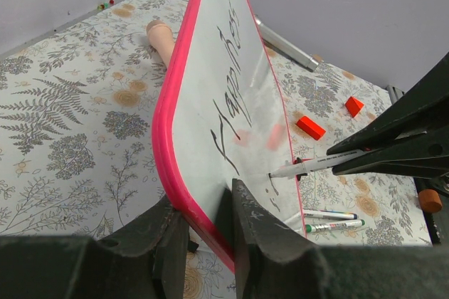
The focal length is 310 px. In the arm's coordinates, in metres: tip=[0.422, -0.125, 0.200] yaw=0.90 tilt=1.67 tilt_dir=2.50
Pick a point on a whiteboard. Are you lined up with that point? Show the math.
Whiteboard: at (219, 131)
Where the gripper would land if it went straight down: (209, 187)
Error right in the image ≈ 0.002 m
Error up in the image ≈ 0.027 m
Image right, in the arm's axes = (cos(yaw), sin(yaw)) = (cos(0.90), sin(0.90)) = (0.622, 0.783)
Image up, in the arm's axes = (-sin(yaw), cos(yaw)) = (-0.783, 0.622)
Move = error right · image right + error up · image up = 0.002 · (0.622, 0.783) + 0.027 · (-0.783, 0.622) = (-0.020, 0.018) m
New position = tip + move = (0.422, -0.125) + (-0.020, 0.018) = (0.402, -0.107) m
Length of the move = √((-0.020)² + 0.018²) = 0.027 m
Lined up (within 0.02 m)? 0.027 ≥ 0.02, so no
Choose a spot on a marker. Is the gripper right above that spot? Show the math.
Marker: at (349, 223)
Where the gripper would land if it went straight down: (209, 187)
Error right in the image ≈ 0.257 m
Error up in the image ≈ 0.138 m (measured parallel to the ground, though from here the point appears below the landing spot)
Image right, in the arm's axes = (cos(yaw), sin(yaw)) = (cos(0.90), sin(0.90)) = (0.622, 0.783)
Image up, in the arm's axes = (-sin(yaw), cos(yaw)) = (-0.783, 0.622)
Move = error right · image right + error up · image up = 0.257 · (0.622, 0.783) + 0.138 · (-0.783, 0.622) = (0.052, 0.287) m
New position = tip + move = (0.422, -0.125) + (0.052, 0.287) = (0.474, 0.162) m
Length of the move = √(0.052² + 0.287²) = 0.292 m
Lined up (within 0.02 m)? 0.292 ≥ 0.02, so no
